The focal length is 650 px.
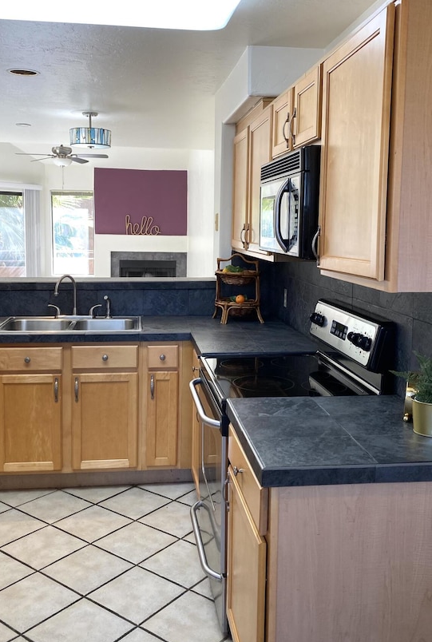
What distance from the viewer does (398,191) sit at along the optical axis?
5.13ft

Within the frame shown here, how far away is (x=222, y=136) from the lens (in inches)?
155

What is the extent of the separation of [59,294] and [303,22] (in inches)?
83.9

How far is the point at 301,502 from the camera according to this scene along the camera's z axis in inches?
60.0

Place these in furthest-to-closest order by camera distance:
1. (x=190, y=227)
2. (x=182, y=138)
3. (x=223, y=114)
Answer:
(x=190, y=227), (x=182, y=138), (x=223, y=114)

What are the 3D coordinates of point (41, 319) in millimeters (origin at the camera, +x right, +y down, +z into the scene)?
(-1042, -12, 3928)

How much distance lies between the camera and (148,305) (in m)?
4.08

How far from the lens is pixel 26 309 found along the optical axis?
400 centimetres

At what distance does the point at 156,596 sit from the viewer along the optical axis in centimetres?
245

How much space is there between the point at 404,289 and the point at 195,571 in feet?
5.24

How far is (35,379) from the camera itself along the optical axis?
3.35m

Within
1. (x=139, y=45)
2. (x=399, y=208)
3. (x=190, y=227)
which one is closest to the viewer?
(x=399, y=208)

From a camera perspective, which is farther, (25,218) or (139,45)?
(25,218)

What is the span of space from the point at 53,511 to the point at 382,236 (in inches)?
90.9

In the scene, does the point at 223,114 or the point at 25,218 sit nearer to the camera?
the point at 223,114

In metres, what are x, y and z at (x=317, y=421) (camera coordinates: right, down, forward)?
(0.29, 0.29, 1.86)

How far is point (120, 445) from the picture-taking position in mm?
3468

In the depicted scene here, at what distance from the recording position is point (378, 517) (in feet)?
5.08

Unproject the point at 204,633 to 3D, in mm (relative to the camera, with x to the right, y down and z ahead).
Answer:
(-38, 1063, 2211)

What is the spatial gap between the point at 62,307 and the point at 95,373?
2.60 feet

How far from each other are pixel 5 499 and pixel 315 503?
2.30 m

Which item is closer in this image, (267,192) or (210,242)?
(267,192)

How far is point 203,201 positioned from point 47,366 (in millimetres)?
4497
